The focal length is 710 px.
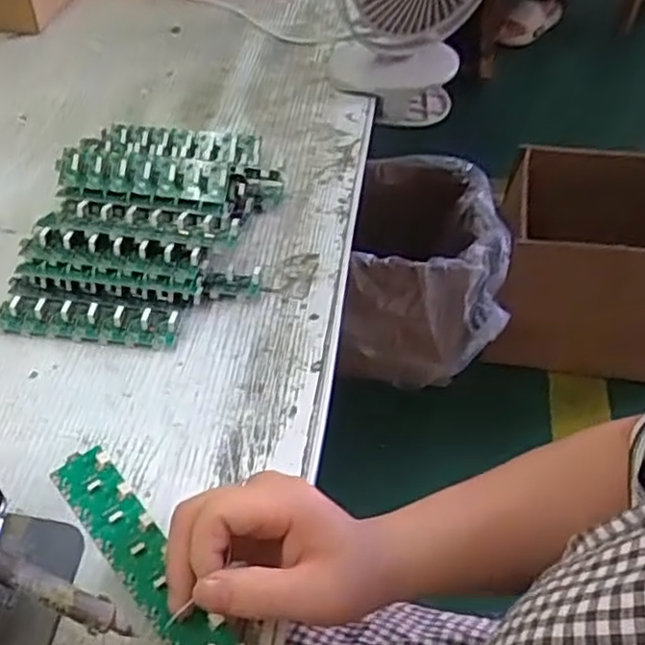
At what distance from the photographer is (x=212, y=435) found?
0.44 m

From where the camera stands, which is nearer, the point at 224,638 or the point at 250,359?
the point at 224,638

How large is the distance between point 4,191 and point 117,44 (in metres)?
0.22

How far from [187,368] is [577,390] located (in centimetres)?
101.1

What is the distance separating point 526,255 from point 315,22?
1.816ft

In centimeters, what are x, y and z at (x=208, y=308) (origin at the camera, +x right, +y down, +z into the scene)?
(-8.3, -1.0, 51.1)

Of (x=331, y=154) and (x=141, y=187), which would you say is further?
(x=331, y=154)

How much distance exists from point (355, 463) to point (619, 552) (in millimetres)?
1019

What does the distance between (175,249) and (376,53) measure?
1.108ft

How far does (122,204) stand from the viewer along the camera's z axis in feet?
1.82

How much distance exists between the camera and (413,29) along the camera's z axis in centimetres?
69.4

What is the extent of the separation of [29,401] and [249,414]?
148 mm

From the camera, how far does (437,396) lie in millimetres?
1337

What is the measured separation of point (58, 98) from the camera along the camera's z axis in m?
0.71

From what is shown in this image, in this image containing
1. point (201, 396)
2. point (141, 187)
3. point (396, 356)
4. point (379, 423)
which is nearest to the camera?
point (201, 396)

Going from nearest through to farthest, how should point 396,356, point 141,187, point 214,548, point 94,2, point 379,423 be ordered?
point 214,548 → point 141,187 → point 94,2 → point 396,356 → point 379,423

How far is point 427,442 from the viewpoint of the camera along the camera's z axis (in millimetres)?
1342

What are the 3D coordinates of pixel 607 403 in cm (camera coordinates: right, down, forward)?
(49.8, 15.1, 134.8)

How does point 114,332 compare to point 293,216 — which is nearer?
point 114,332

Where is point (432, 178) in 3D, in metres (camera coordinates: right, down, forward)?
(0.179, -0.239, 1.294)

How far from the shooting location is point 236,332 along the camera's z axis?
1.637 ft

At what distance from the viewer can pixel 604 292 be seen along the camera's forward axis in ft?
4.35

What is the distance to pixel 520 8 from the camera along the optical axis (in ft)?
6.65
